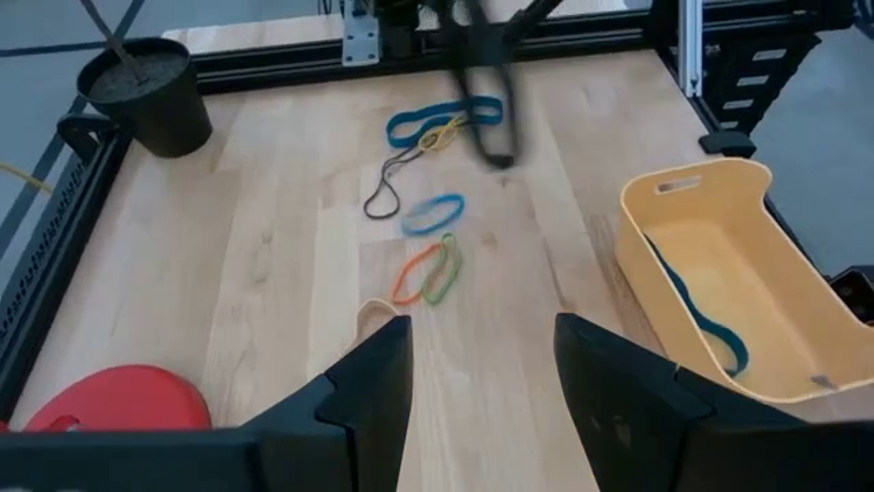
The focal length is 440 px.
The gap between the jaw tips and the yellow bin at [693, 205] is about 15.8 inches.
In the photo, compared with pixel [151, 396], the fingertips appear higher.
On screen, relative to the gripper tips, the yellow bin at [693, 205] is higher.
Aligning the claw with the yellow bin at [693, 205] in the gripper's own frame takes 9.2 inches right and 1.9 inches down.
